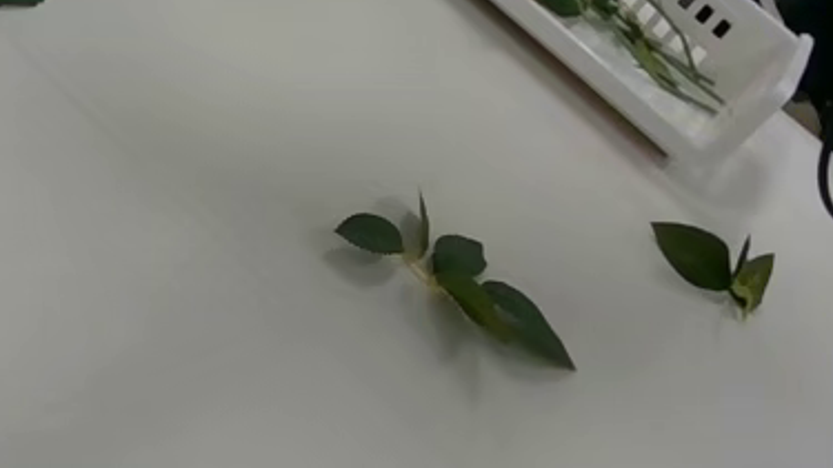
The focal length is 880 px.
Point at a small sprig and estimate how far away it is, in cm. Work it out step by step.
Pixel: (705, 260)
Endpoints: (657, 224), (765, 289)
Apparent size = √((765 − 657)² + (289 − 224)²) = 126 px
Real size ≈ 10.1 cm
Depth = focal length × real size ÷ apparent size = 880 × 10.1 ÷ 126 = 70.5 cm
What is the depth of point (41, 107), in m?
0.437
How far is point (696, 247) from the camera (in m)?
0.673
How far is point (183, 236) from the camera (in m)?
0.427
